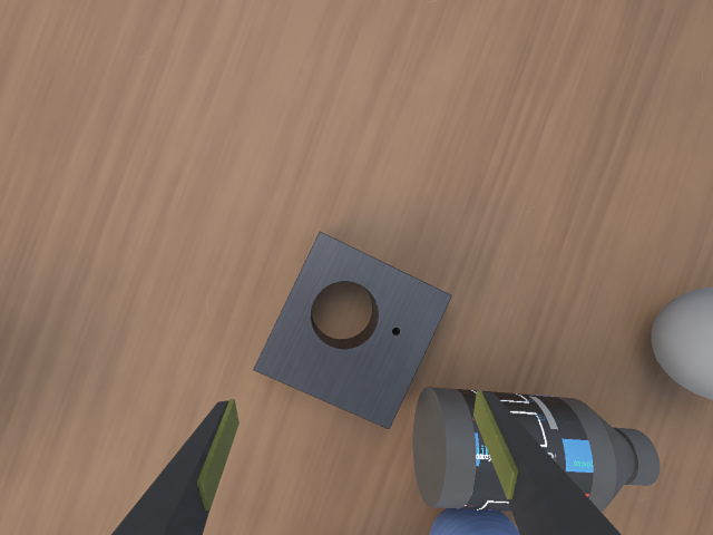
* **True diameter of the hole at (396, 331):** 5 mm
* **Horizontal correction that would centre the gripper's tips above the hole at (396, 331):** 33 mm
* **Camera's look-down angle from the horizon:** 84°
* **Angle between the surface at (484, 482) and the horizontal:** 6°
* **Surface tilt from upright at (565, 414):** 26°
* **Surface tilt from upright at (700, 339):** 26°
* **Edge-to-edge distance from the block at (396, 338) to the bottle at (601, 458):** 12 mm
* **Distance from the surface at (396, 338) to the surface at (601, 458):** 117 mm
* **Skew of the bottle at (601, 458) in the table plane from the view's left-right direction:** 6°
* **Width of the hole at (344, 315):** 38 mm
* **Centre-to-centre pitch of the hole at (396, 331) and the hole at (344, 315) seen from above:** 30 mm
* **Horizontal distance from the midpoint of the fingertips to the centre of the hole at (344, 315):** 10 mm
